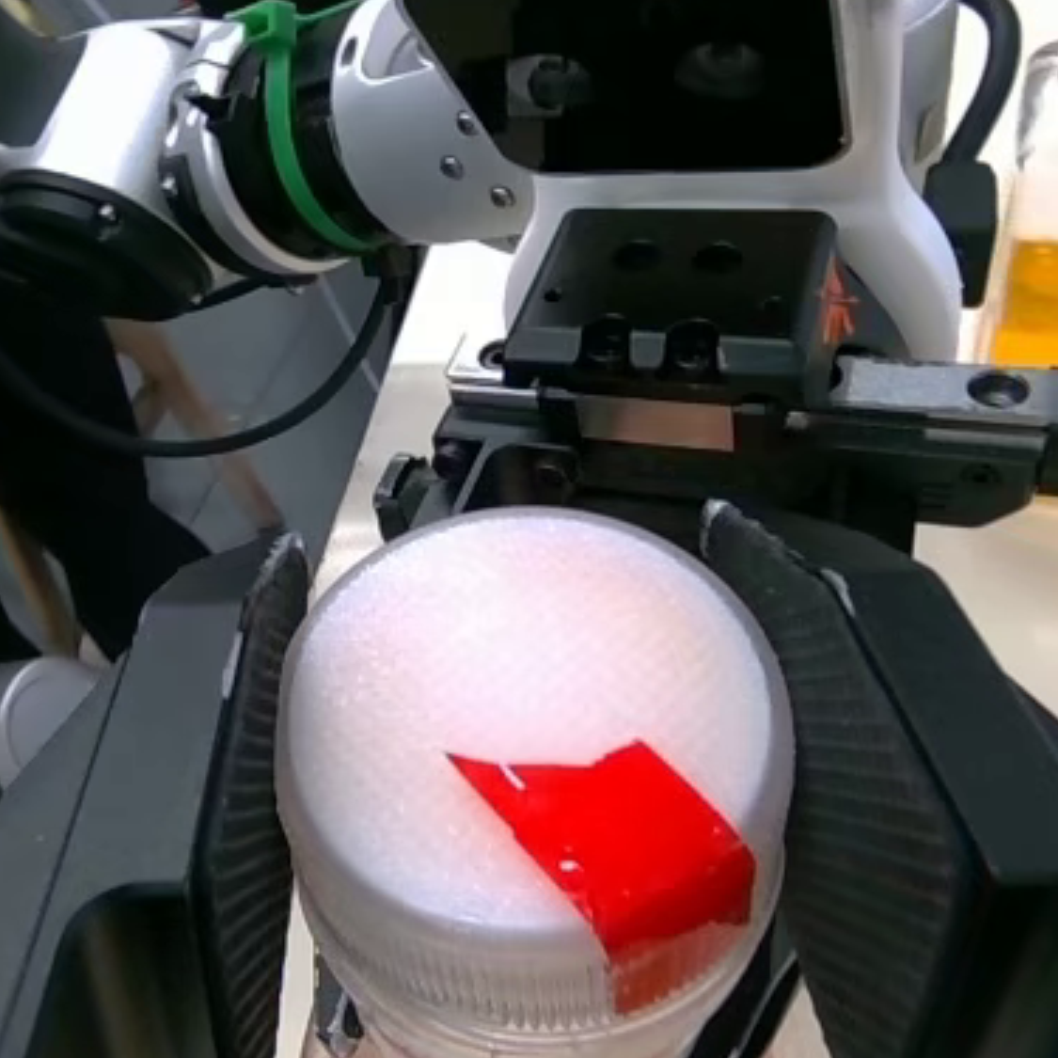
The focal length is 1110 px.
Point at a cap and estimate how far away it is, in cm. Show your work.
Pixel: (529, 740)
Endpoints: (279, 784), (784, 811)
Size in pixels = sqrt((784 - 279)**2 + (811 - 784)**2) = 506 px
Real size ~ 3.4 cm
Distance from the camera = focal length * real size / size in pixels = 1110 * 3.4 / 506 = 7.5 cm
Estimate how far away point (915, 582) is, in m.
0.08
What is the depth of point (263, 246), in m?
0.27
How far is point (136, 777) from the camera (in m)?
0.06
